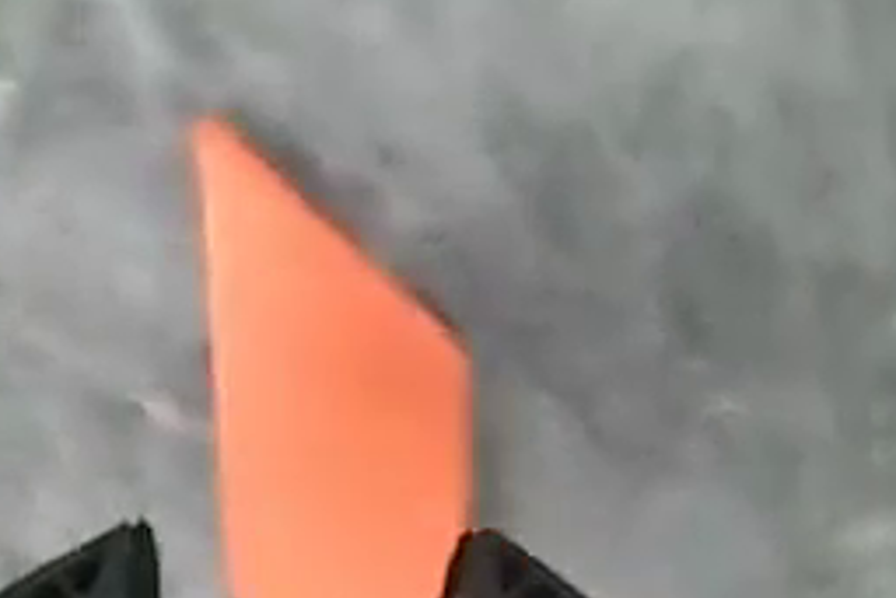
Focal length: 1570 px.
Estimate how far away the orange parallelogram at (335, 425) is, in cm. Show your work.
True size ≈ 2.6 cm
Edge pixels: (216, 435), (474, 415)
Size in the image = √((474 − 216)² + (435 − 415)²) = 259 px
Distance from the camera = focal length × true size / size in the image = 1570 × 2.6 / 259 = 15.8 cm
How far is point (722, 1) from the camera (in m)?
0.159
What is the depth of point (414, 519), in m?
0.162
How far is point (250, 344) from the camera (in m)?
0.156
